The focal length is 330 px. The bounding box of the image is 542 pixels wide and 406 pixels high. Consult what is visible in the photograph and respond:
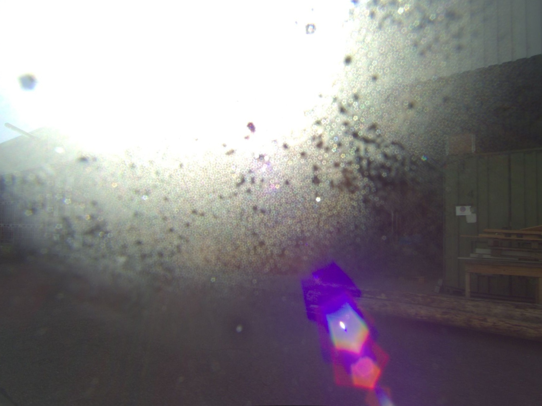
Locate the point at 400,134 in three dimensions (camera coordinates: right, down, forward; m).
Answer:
(5.03, -2.55, 12.71)

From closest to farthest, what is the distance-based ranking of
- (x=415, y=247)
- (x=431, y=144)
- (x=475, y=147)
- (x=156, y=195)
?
1. (x=475, y=147)
2. (x=415, y=247)
3. (x=431, y=144)
4. (x=156, y=195)

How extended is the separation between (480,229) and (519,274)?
5.65ft

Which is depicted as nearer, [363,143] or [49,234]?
[363,143]

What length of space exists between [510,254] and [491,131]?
833 cm

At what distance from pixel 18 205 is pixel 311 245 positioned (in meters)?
16.4

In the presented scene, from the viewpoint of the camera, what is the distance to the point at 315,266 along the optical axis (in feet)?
37.5

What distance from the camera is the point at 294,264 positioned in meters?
9.89

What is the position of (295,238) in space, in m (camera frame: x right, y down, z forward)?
(0.68, 0.93, 9.08)

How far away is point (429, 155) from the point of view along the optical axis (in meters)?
14.8

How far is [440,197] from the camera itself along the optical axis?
18393 mm

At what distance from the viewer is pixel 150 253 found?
15.1 meters

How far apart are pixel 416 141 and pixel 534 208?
25.1ft

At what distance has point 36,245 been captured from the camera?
47.5ft

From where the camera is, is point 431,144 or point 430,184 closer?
point 431,144

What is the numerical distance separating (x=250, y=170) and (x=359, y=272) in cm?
1168

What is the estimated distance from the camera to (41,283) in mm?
8200

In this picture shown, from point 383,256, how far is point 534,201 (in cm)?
515

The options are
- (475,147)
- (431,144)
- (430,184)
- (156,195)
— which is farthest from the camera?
(156,195)

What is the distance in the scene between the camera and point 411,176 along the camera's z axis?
18679mm

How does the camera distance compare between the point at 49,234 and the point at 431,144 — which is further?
the point at 49,234

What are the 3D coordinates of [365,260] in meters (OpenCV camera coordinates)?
(2.91, 1.70, 10.07)

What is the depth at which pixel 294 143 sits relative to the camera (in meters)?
14.4
